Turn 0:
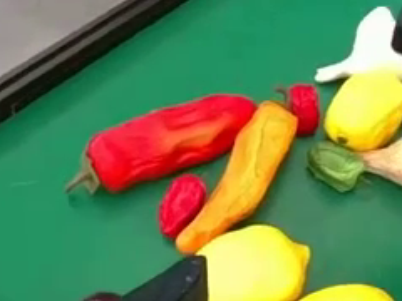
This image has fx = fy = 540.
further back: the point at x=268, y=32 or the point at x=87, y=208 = The point at x=268, y=32
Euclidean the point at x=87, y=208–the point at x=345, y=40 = 24.4 cm
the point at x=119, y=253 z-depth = 32.9 cm
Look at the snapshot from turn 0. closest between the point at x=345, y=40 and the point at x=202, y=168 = The point at x=202, y=168
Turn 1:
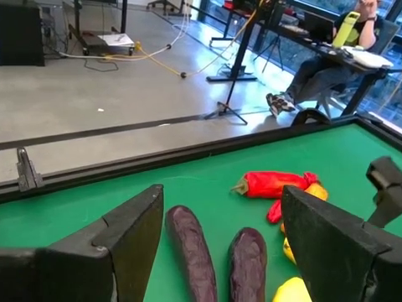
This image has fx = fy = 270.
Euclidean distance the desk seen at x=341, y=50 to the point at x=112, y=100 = 171.2 cm
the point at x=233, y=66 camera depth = 288.6 cm
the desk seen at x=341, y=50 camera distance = 192.6 cm
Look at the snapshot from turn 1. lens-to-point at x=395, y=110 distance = 297.3 cm
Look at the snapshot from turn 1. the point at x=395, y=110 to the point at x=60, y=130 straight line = 327.1 cm
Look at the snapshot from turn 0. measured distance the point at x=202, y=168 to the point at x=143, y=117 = 4.9 cm
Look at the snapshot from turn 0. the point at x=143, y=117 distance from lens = 35.2 cm
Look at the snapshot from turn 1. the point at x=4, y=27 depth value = 205.8 cm
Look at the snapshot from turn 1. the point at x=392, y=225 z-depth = 43.8 cm
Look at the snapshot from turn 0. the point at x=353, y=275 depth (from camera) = 31.4 cm
